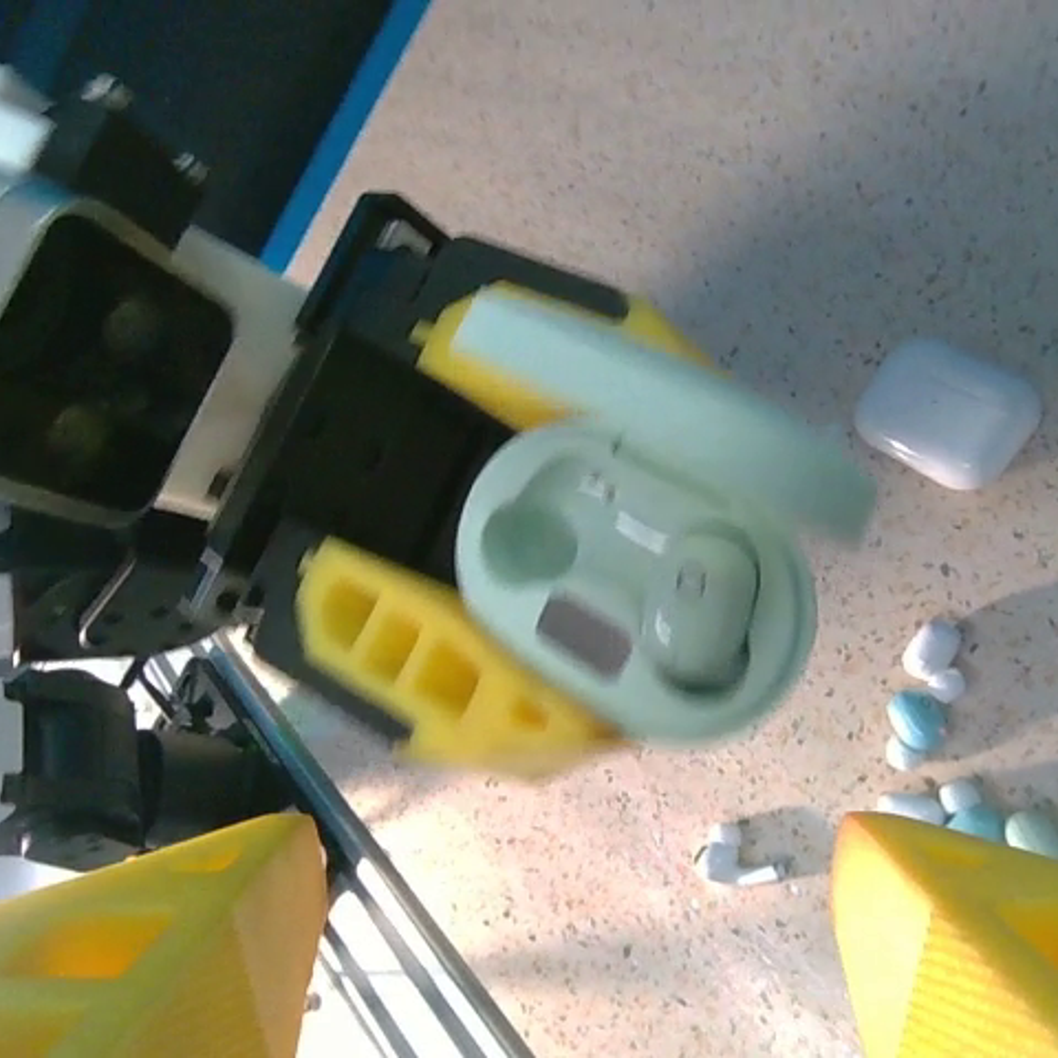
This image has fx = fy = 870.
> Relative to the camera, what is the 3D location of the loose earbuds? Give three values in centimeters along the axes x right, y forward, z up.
11.9, 28.8, -6.0
